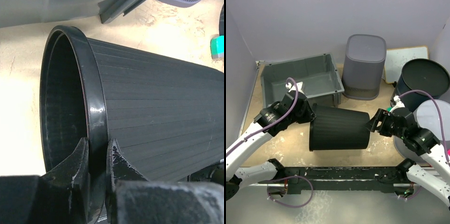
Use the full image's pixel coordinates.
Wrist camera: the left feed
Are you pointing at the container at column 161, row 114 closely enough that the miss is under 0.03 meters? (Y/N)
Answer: N.
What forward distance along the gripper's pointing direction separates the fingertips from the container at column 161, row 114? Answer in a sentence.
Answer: The forward distance from the fingertips along the approach axis to the container at column 161, row 114 is 0.027 meters.
